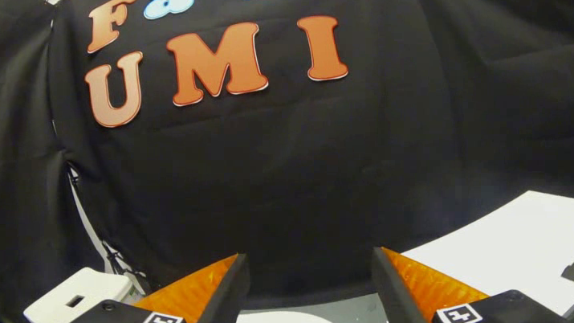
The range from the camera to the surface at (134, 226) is 1.229 m.
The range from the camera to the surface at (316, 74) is 1.013 m.
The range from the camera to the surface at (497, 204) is 0.985 m.
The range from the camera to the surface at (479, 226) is 0.469 m.
